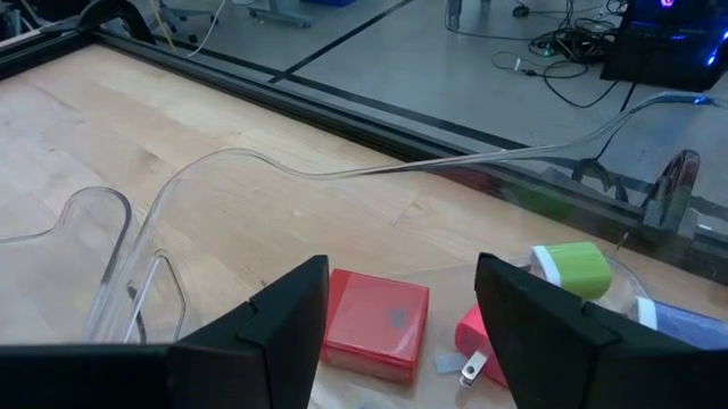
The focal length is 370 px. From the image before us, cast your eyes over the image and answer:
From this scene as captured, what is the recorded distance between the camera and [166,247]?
27.2cm

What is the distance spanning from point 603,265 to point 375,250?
132 millimetres

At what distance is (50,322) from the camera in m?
0.237

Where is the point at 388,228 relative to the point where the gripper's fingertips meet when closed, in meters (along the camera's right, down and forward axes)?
(0.006, -0.003, 0.154)

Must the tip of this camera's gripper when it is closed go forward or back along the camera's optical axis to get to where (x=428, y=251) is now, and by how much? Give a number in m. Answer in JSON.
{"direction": "forward", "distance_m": 0.137}

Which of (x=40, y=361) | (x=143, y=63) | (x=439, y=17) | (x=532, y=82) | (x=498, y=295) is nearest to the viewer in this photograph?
(x=40, y=361)

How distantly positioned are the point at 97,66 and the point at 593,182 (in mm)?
626

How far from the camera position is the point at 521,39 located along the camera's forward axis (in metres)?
2.291

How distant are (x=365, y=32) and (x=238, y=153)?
8.397ft

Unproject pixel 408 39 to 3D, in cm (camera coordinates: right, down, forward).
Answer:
(28.8, -111.9, 244.1)

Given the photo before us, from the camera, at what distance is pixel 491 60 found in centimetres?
213.4

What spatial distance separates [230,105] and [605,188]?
0.363m

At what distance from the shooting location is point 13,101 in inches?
18.29

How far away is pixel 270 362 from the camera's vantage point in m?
0.061

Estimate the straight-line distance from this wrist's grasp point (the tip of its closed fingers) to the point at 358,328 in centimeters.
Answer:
8.8

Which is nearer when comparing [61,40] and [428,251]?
[428,251]

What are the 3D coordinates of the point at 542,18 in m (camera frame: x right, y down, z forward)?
(1.178, -1.261, 2.440)

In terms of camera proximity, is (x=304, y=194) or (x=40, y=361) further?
(x=304, y=194)

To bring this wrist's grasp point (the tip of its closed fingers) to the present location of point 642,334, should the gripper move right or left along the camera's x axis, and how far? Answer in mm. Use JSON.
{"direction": "right", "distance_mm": 35}

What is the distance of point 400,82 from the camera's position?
206.3 cm

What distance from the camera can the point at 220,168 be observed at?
1.081ft

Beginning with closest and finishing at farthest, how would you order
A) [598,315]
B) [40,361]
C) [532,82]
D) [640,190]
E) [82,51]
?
[40,361] < [598,315] < [640,190] < [82,51] < [532,82]

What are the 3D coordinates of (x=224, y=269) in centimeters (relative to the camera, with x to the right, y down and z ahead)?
(-9.7, 4.3, 25.3)

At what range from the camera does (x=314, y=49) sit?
2.472m

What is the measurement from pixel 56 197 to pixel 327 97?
180.8 cm

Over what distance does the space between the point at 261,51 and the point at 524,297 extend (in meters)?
2.806
